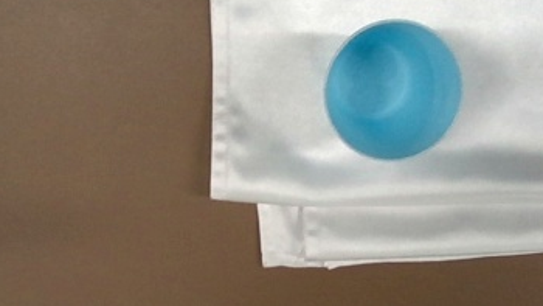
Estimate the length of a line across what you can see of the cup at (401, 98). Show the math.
Actual span ≈ 8.6 cm
Edges: (345, 43), (440, 137)
Apparent span = sqrt((440 - 345)^2 + (137 - 43)^2) = 134 px
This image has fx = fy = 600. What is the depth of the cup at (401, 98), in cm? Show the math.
Distance = focal length * actual span / apparent span = 600 * 8.6 / 134 = 38.5 cm
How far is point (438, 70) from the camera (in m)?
0.39
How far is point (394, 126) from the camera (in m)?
0.39
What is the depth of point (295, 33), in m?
0.40
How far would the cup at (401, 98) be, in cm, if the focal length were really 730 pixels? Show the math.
Distance = focal length * actual span / apparent span = 730 * 8.6 / 134 = 46.9 cm
